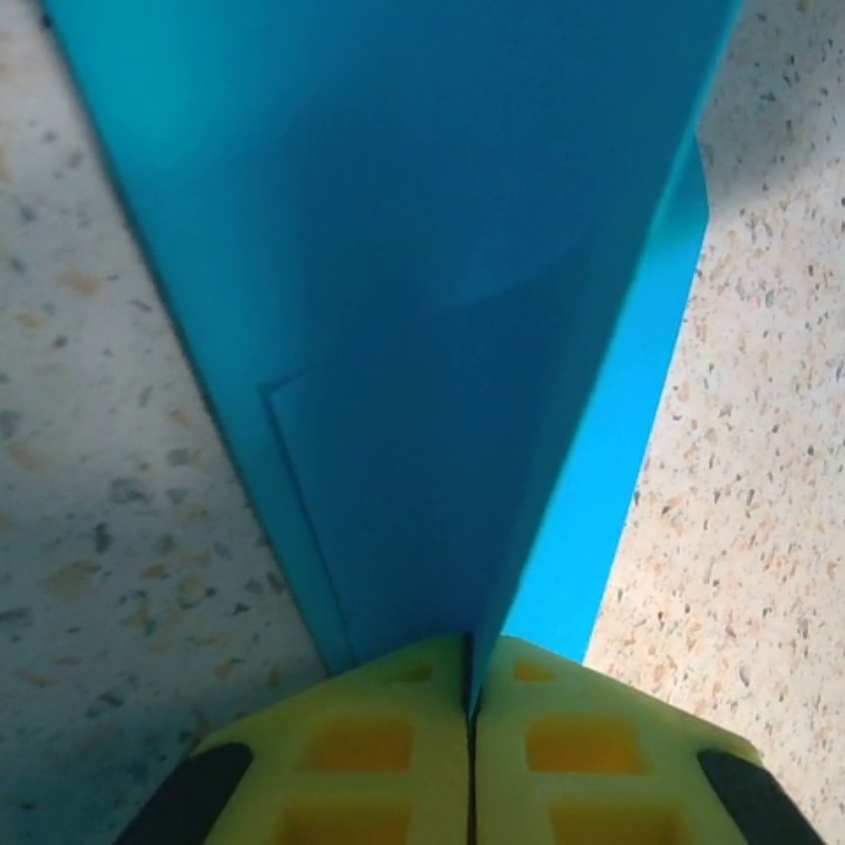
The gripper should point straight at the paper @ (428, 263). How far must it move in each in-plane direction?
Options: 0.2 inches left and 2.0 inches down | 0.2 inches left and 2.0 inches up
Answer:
0.2 inches left and 2.0 inches up
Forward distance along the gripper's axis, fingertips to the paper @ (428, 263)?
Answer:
0.7 inches
